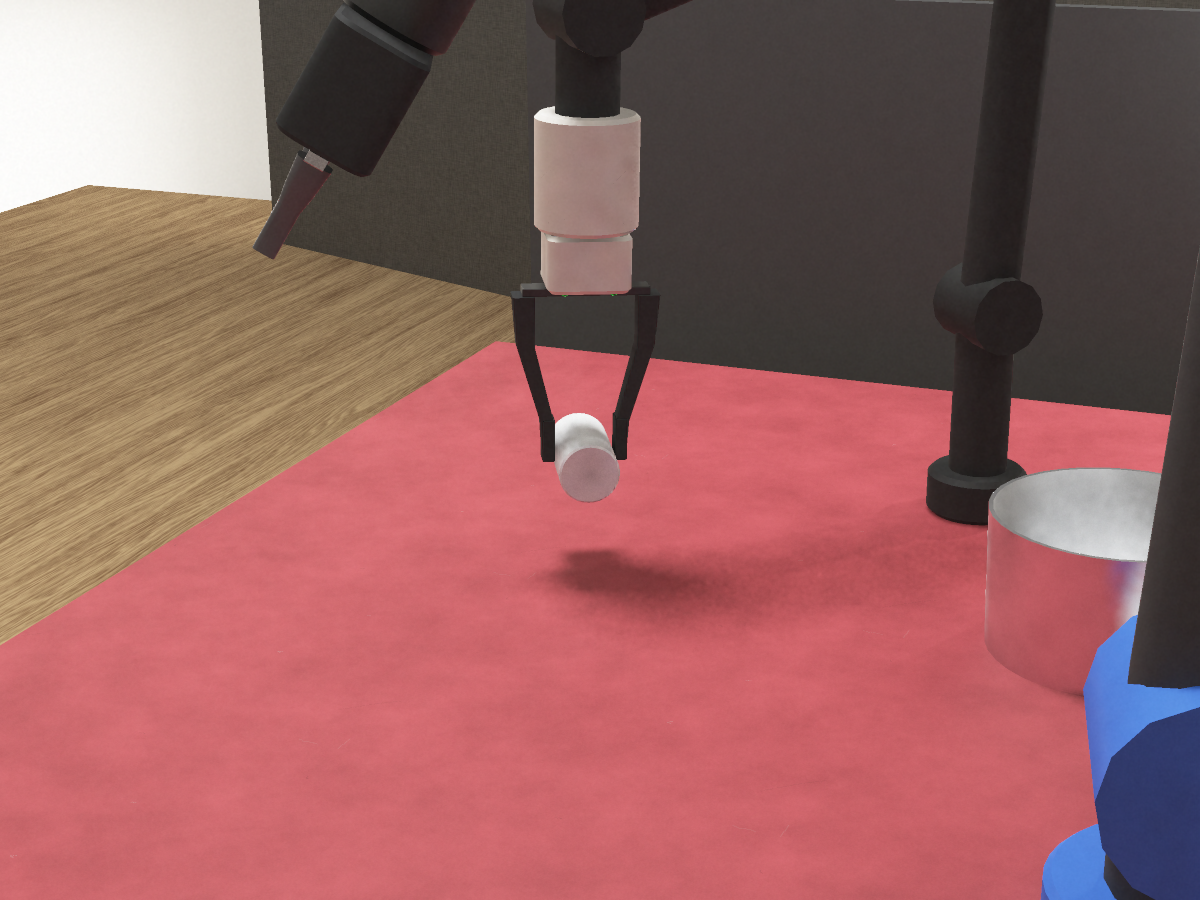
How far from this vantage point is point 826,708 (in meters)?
1.209

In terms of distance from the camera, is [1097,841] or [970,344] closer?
[1097,841]

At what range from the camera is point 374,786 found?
112.1 centimetres

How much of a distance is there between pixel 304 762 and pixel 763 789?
270mm

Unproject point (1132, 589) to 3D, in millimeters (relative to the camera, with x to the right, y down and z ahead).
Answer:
(325, 85, 1188)

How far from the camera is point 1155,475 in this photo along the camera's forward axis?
1327mm

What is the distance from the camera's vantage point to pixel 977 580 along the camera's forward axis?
139.6 cm

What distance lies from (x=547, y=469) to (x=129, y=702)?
492 millimetres

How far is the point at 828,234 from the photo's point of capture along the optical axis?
1.936 m

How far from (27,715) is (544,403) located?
408mm

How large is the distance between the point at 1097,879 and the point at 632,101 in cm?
117.9

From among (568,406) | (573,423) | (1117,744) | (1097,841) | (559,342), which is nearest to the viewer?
(1117,744)

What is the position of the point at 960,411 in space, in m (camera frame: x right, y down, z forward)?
(0.275, -0.029, 1.489)

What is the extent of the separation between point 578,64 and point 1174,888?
664 mm

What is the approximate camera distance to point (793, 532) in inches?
58.50

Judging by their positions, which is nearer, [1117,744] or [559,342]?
[1117,744]

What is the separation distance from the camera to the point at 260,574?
1.416m

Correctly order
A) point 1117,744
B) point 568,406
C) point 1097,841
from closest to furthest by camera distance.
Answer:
1. point 1117,744
2. point 1097,841
3. point 568,406

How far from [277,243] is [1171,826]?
1.585 ft

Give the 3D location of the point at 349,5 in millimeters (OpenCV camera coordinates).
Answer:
(-114, -202, 885)

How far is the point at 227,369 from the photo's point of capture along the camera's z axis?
495.5 cm

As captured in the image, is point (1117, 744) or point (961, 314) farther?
point (961, 314)

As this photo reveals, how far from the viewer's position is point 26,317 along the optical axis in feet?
17.840
